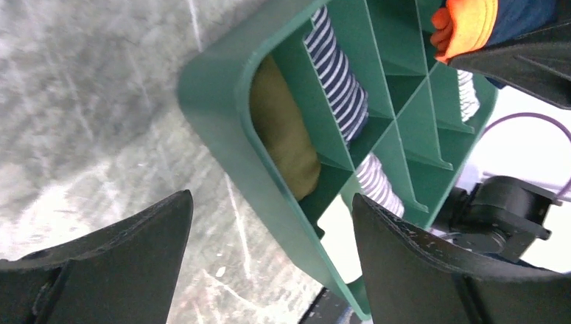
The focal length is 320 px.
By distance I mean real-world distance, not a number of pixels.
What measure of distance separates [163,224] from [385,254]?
0.250 feet

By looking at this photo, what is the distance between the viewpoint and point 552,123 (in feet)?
1.789

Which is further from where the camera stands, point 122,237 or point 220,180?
point 220,180

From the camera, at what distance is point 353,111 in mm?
234

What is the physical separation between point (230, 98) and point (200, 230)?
12.7 centimetres

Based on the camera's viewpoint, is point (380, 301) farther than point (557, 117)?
No

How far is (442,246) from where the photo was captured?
85mm

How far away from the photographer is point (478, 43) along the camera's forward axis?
0.551ft

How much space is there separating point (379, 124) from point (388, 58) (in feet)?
0.211

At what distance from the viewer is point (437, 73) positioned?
0.977 ft

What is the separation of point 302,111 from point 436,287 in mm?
161

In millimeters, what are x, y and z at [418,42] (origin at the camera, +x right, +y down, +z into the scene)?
(107, -96, 254)

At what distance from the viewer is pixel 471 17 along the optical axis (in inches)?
5.76

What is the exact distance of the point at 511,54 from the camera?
181 millimetres

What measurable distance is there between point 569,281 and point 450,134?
1.089 feet

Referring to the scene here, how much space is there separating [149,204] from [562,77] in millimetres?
254

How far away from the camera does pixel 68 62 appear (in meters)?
0.153

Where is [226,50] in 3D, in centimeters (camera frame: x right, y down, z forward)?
(-3.0, -5.6, 15.9)

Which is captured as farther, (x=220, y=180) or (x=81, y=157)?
(x=220, y=180)

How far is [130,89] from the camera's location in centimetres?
17.5

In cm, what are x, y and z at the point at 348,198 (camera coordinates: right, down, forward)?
(4.7, 2.7, 23.4)

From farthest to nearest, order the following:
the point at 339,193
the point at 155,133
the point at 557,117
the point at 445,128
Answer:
the point at 557,117
the point at 445,128
the point at 339,193
the point at 155,133

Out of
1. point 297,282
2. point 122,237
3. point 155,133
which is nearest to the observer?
point 122,237
